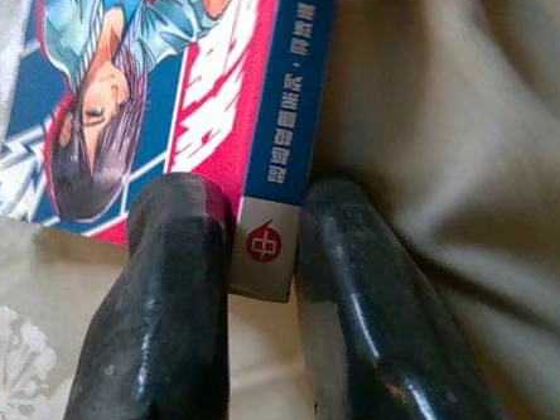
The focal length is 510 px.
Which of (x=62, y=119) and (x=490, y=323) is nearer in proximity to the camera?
(x=490, y=323)

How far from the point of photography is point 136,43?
0.15 metres

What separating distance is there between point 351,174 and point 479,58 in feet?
0.09

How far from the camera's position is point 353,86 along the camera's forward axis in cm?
9.1

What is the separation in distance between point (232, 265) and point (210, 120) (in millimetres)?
35

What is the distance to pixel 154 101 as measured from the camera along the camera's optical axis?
137mm

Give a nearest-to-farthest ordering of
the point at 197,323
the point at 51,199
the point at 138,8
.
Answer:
the point at 197,323 < the point at 138,8 < the point at 51,199

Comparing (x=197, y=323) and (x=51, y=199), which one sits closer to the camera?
(x=197, y=323)

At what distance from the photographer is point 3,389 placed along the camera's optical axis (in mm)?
177

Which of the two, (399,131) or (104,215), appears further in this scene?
(104,215)

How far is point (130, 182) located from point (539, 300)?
10.6cm

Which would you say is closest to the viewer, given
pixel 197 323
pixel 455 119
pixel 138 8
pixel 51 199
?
pixel 197 323

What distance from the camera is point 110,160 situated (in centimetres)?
15.0

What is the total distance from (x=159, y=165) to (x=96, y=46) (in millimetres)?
65

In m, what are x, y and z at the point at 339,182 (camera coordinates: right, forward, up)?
(0.010, 0.091, 0.005)

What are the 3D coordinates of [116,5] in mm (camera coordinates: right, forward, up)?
(-53, 157, 66)

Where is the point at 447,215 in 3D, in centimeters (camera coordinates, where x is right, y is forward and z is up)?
(2.5, 7.8, -0.1)

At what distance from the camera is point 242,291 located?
3.71 inches

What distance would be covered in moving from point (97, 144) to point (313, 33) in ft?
0.30

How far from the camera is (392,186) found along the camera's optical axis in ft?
0.28

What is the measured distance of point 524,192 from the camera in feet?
0.24

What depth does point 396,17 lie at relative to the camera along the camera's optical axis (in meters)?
0.09

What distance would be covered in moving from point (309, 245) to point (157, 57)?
0.08m
